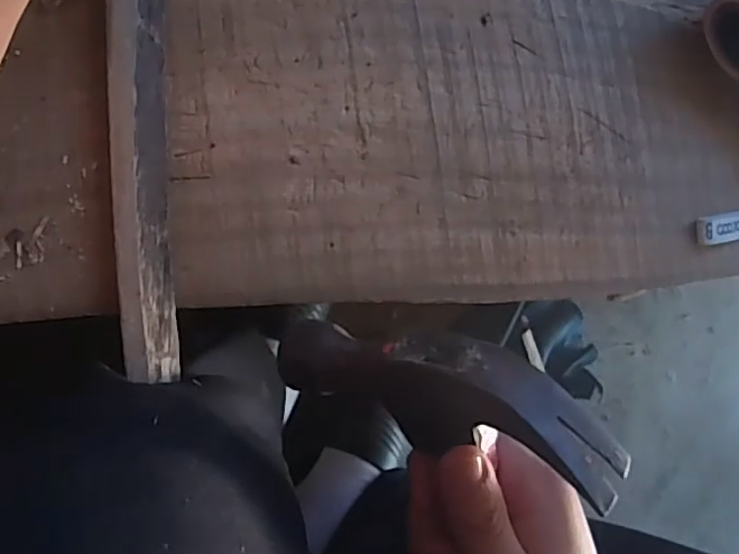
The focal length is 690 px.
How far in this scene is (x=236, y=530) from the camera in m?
0.170

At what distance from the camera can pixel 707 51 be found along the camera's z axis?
0.403m

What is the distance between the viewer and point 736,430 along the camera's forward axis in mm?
794

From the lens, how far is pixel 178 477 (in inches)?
6.72

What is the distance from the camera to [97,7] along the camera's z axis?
30.3 centimetres

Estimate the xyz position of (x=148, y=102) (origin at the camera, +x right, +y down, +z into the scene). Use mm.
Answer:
(-98, -82, 298)

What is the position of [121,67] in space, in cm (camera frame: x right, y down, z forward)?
(-11.0, -9.9, 29.3)

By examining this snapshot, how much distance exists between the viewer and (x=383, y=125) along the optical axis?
1.120 ft

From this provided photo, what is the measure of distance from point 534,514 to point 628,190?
213 mm

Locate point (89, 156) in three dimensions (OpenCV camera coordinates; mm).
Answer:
(-128, -59, 301)

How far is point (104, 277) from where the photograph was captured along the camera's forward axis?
302mm

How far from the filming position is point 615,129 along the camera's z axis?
1.245 feet

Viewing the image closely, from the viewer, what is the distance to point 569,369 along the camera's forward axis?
0.708m
